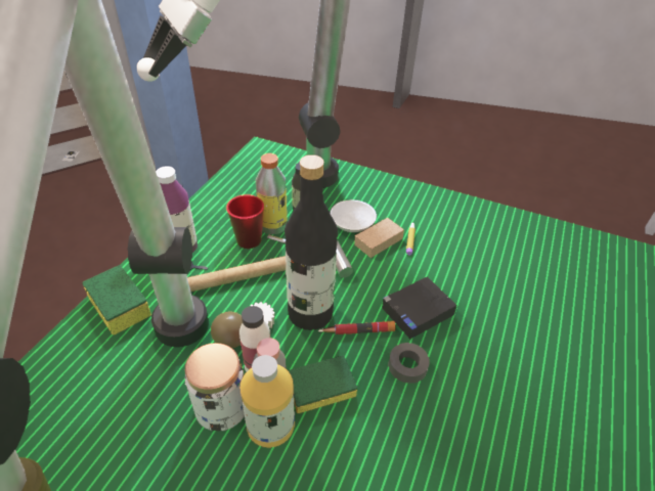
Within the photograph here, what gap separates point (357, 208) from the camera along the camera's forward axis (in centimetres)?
103.1

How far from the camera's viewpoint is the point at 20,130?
1.115ft

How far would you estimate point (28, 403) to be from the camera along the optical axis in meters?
0.339

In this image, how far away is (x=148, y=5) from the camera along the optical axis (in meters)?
1.801

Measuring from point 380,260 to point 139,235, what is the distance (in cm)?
45.5

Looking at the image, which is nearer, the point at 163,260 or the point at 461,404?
the point at 163,260

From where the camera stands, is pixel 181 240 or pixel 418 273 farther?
pixel 418 273

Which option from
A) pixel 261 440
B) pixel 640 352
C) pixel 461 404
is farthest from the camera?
pixel 640 352

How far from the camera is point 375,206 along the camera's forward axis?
1.058m

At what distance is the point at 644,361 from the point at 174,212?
80.1 cm

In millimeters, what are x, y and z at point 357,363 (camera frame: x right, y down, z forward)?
(47, 182, 777)

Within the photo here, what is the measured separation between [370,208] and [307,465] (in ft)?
1.703

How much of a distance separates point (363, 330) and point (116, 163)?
0.453 meters

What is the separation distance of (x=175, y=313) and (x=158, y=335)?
0.054 m

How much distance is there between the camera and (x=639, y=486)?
65.5 centimetres

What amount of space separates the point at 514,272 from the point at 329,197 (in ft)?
1.312

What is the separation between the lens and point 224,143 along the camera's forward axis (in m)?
2.804

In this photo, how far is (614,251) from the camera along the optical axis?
3.211 ft

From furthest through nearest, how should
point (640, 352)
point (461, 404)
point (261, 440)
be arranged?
point (640, 352), point (461, 404), point (261, 440)

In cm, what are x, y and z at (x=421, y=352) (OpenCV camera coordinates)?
(14.4, 16.4, 77.3)

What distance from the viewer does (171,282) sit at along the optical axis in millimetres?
712

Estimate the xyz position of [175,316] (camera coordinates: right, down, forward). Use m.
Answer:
(-0.230, 0.107, 0.762)
